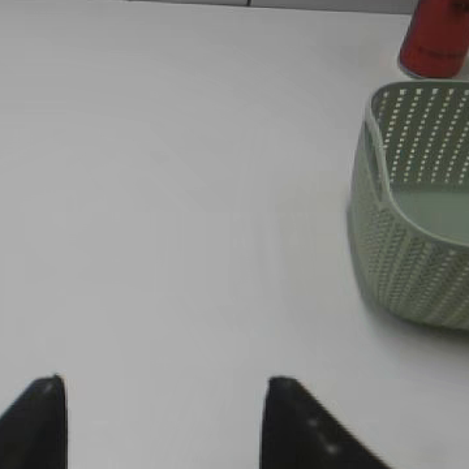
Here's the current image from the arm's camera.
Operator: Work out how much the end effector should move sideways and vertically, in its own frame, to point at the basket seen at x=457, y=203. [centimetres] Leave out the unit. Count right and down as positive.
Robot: +22.7, +6.7
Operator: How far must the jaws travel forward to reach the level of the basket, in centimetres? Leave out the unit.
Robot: 36.7
